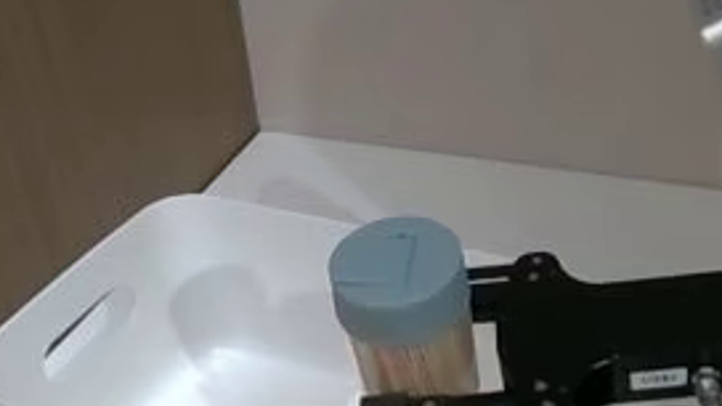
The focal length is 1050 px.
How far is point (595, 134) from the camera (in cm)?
83.4
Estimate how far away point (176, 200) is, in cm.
64.2
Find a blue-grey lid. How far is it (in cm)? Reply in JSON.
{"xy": [399, 271], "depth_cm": 38.7}
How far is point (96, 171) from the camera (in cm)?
73.2
